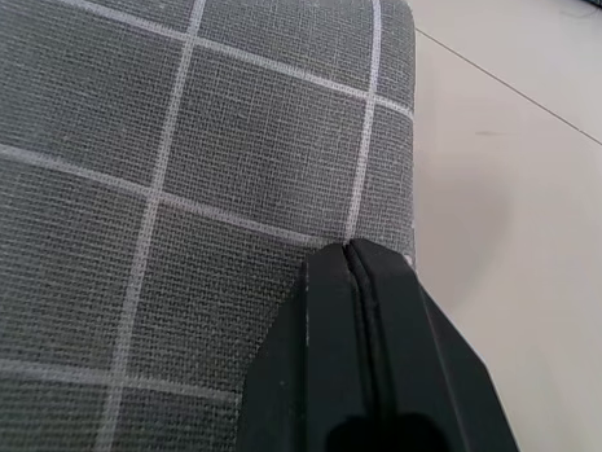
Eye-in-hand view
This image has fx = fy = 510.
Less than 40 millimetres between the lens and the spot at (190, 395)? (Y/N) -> N
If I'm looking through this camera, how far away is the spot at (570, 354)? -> 111 millimetres or so.
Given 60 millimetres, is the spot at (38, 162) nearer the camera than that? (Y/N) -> N
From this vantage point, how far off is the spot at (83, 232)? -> Around 84 millimetres.
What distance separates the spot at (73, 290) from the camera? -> Maybe 79 millimetres.
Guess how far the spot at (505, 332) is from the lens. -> Close to 110 millimetres.
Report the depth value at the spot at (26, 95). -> Maybe 92 millimetres.
